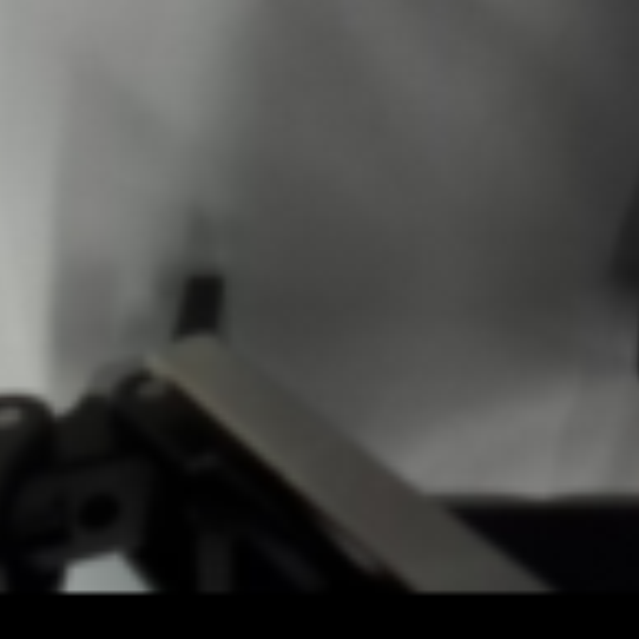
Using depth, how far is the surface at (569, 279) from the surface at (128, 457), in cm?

9.1 centimetres

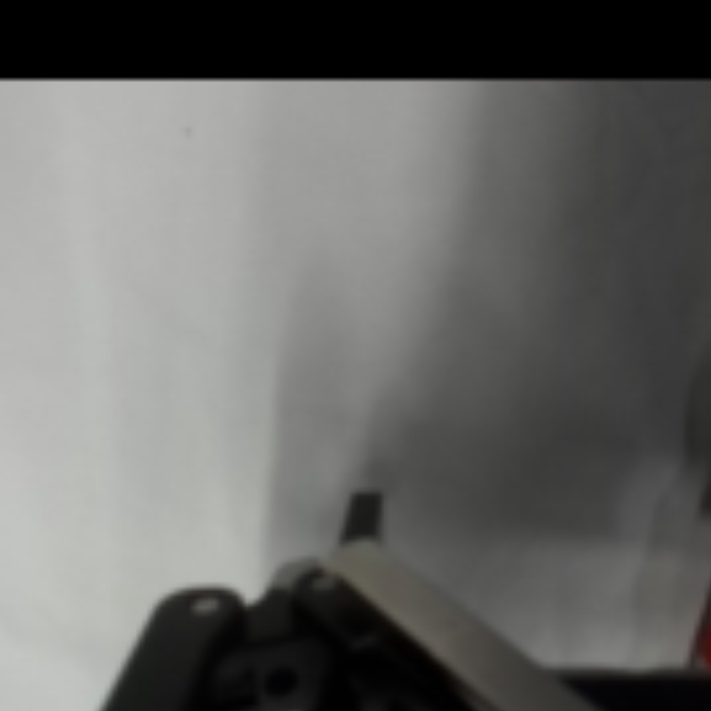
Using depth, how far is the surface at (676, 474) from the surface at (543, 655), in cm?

6.2 centimetres

